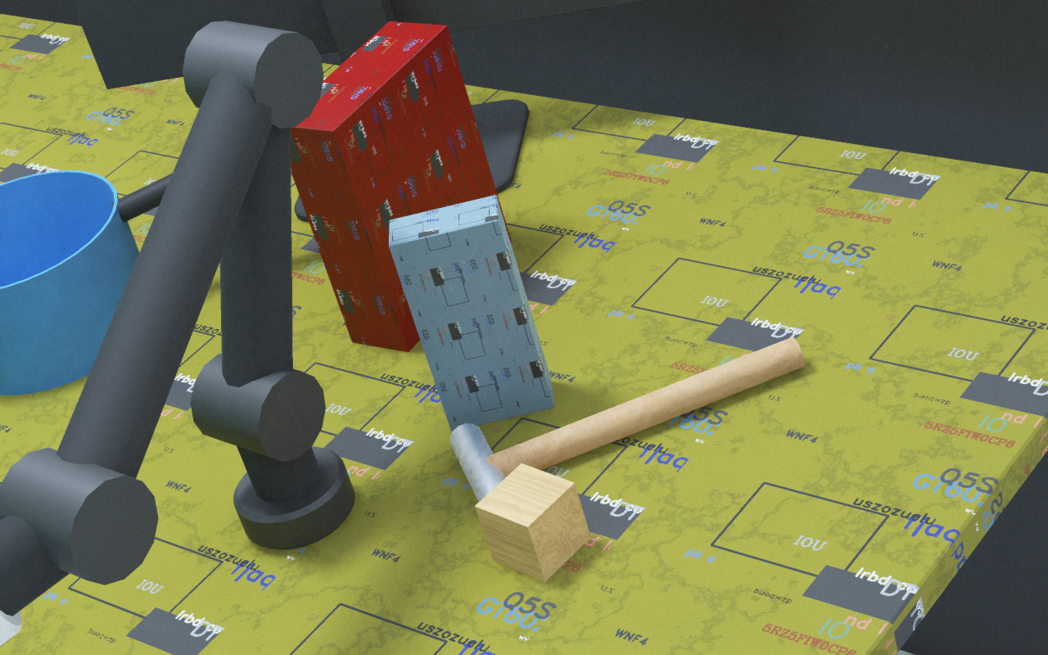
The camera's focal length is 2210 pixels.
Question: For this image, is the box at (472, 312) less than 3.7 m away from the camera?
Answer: Yes

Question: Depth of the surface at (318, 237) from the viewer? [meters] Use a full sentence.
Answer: Measured from the camera, the surface at (318, 237) is 1.88 m away.

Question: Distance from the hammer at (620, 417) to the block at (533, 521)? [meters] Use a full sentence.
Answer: distance from the block at (533, 521) to the hammer at (620, 417) is roughly 0.16 m

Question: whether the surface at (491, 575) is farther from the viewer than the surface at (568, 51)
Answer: No

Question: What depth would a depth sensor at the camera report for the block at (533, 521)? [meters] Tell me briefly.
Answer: The depth of the block at (533, 521) is 1.59 m.

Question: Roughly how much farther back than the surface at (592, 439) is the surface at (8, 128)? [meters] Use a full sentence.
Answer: Relative to the surface at (592, 439), the surface at (8, 128) is further back by 0.75 m.

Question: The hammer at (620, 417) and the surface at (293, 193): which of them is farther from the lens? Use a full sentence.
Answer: Between the hammer at (620, 417) and the surface at (293, 193), the greater distance from the camera belongs to the surface at (293, 193).

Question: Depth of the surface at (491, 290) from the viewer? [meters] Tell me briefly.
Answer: The surface at (491, 290) is at a depth of 1.72 m.

